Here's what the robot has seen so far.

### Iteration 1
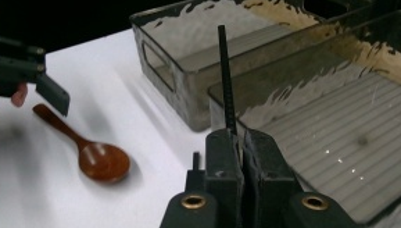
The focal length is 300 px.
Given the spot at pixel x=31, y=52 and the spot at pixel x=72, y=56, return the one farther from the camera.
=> The spot at pixel x=72, y=56

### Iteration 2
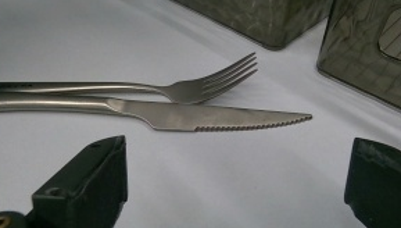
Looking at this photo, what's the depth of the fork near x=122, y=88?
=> 20.6cm
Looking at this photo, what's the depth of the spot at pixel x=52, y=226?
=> 6.4cm
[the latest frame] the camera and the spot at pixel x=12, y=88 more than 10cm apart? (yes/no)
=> Yes
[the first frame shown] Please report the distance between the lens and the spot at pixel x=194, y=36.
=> 43.4cm
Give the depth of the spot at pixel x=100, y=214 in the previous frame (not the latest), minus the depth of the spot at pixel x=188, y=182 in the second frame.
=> 10.1cm
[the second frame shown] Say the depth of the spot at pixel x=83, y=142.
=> 17.9cm
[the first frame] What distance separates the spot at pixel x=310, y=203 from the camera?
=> 6.8cm
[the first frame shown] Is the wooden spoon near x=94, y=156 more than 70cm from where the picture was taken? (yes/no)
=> No
